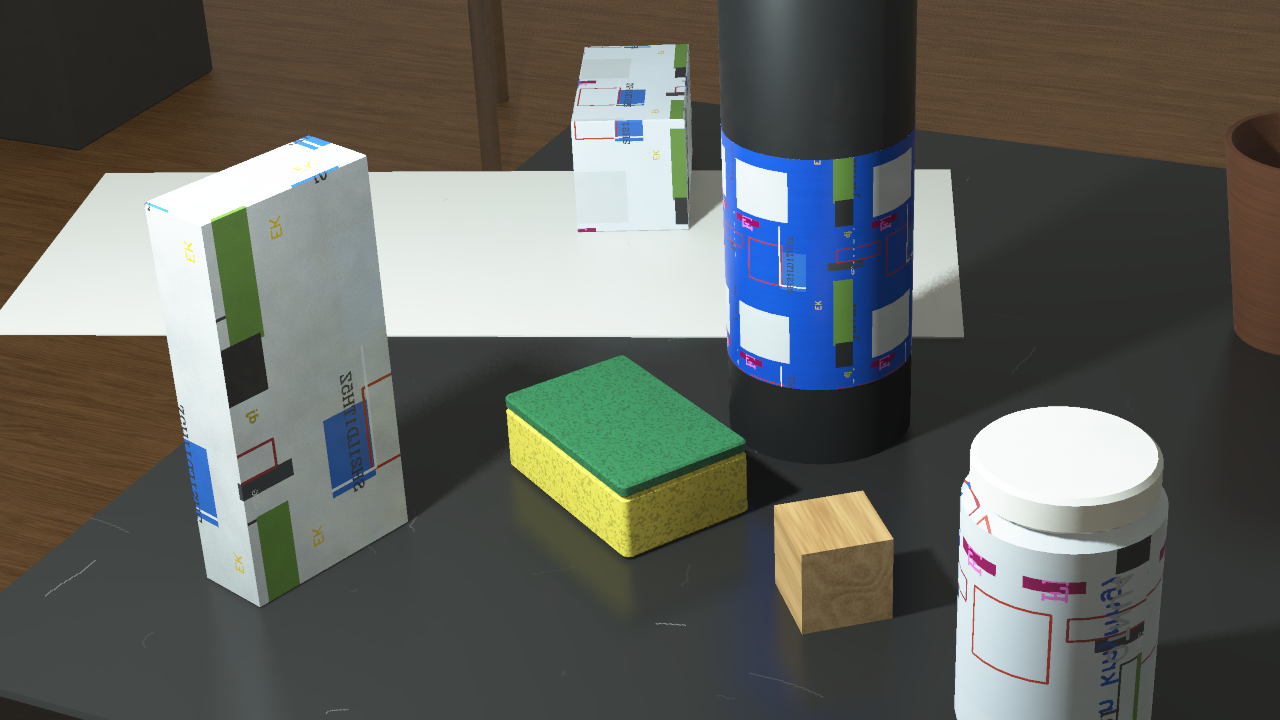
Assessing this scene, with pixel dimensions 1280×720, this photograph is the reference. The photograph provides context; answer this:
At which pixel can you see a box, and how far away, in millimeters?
(633,138), 1225 millimeters

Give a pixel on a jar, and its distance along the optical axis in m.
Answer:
(1060, 569), 0.764 m

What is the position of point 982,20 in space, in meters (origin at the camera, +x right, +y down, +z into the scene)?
(0.569, -0.564, 3.598)

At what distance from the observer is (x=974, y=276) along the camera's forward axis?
3.886 feet

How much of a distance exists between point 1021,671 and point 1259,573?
184 millimetres

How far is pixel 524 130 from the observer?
10.709ft

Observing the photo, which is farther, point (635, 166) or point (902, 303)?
point (635, 166)

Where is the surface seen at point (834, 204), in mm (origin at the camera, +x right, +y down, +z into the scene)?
(86, -69, 955)

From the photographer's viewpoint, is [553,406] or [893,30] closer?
[893,30]

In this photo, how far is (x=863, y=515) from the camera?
0.905 m

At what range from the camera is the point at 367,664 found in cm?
89.5

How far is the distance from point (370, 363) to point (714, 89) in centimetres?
248.4

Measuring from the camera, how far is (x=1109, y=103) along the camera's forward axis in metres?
3.254

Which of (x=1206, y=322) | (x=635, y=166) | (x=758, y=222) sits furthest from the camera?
(x=635, y=166)

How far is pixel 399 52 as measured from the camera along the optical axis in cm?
358.8

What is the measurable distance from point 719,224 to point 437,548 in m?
0.357

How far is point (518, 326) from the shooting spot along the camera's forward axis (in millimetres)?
1154

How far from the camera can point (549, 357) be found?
3.688 feet

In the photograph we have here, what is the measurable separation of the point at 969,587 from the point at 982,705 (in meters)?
0.048
